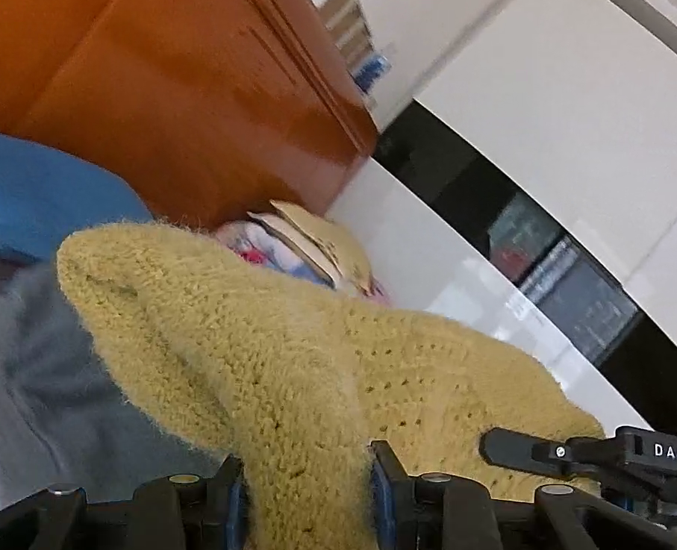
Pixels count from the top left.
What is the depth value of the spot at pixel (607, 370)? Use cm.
187.6cm.

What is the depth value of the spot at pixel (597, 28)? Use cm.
195.2cm.

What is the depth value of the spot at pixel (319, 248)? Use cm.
126.5cm.

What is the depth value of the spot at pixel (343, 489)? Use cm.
12.3cm.

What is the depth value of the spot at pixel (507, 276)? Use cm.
198.2cm.

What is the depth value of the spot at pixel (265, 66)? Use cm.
100.3cm.

